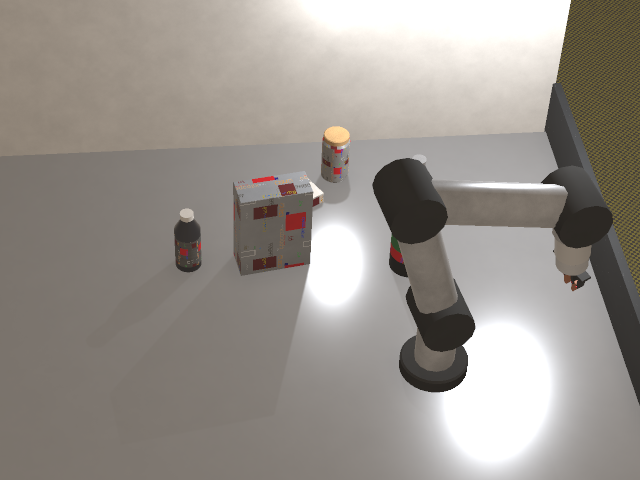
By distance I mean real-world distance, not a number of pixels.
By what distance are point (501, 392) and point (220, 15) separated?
42.46 inches

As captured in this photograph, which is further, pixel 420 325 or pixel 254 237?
pixel 254 237

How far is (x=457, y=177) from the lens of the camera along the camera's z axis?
11.622 feet

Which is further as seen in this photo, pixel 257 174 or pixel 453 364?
pixel 257 174

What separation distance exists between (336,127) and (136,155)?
49.5cm

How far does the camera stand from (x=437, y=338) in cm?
294.7

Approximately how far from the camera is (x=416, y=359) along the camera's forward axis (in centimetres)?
306.3

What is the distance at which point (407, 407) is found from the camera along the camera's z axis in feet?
9.919

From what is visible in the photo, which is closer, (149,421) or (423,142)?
(149,421)

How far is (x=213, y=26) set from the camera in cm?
340.6

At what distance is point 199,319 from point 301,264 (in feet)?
0.910

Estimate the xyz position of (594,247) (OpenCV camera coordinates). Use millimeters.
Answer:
(616, 17, 3311)

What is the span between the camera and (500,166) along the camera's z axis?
357.7cm

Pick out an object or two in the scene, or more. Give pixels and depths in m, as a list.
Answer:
- bottle [187, 242]: 3.217 m

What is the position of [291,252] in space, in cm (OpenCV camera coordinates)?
(-6.3, 2.8, 327.0)

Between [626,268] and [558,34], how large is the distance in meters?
0.686

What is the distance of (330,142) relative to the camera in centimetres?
342.6

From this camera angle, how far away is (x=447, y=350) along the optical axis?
117.39 inches
